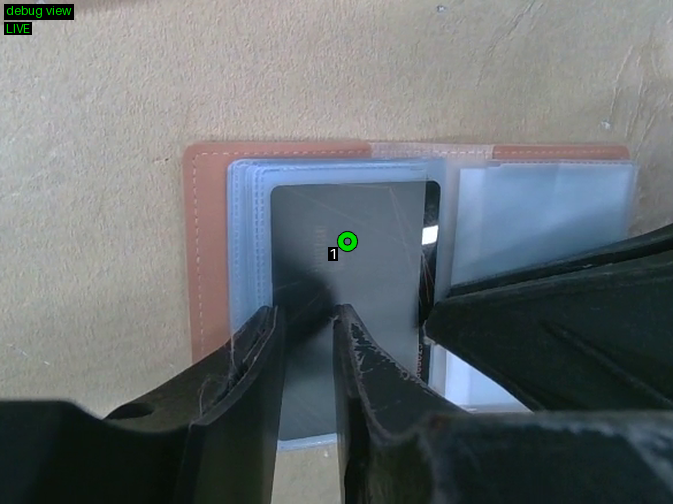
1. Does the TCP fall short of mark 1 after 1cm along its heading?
yes
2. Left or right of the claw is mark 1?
right
